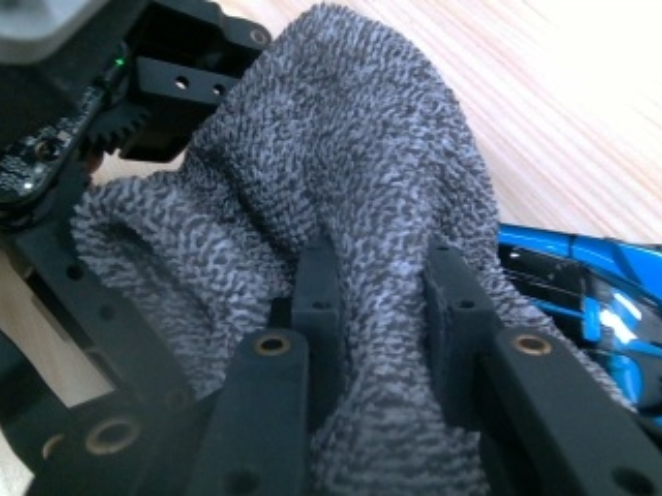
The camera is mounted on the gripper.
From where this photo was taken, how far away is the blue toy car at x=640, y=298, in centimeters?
I'd estimate 12.3 cm.

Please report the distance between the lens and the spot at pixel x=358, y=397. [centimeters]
I'd estimate 6.9 cm.

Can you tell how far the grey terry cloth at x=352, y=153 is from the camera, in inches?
Roughly 3.4 in.

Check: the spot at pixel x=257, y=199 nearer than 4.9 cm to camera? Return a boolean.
False

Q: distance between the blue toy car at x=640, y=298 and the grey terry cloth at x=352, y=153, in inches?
Roughly 3.7 in in a straight line.

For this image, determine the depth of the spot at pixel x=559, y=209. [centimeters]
About 16.6 cm from the camera.

